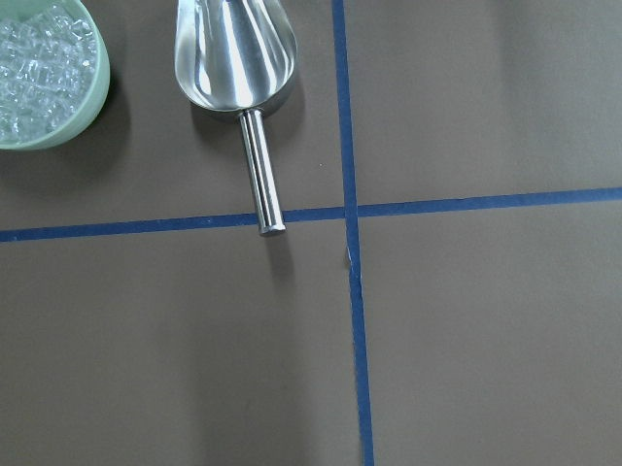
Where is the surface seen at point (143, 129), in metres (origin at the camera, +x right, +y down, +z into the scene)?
(-0.145, -0.088, 0.386)

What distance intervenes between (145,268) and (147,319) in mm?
43

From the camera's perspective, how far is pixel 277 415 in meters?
0.359

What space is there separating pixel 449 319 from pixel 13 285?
1.197 feet

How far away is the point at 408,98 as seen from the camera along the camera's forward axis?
37.4 cm

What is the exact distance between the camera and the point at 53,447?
0.367m

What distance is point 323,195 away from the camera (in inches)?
14.63

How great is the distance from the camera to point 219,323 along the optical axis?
368mm

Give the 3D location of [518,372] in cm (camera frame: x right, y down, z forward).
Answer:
(16.1, 11.0, 35.0)

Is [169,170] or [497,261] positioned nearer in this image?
[497,261]

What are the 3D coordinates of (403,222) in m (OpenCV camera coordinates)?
(0.075, -0.007, 0.366)

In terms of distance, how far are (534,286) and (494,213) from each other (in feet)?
0.216

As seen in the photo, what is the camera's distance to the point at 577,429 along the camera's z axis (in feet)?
1.128

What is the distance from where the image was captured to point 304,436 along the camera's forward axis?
0.356m

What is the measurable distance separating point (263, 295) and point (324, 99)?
172mm

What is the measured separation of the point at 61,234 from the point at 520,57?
1.354 feet

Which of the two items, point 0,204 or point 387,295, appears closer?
point 387,295

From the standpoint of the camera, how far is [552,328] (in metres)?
0.351

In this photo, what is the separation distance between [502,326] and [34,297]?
38.6cm

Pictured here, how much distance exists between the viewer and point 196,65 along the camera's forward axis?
35.4 centimetres

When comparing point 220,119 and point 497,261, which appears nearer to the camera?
point 497,261
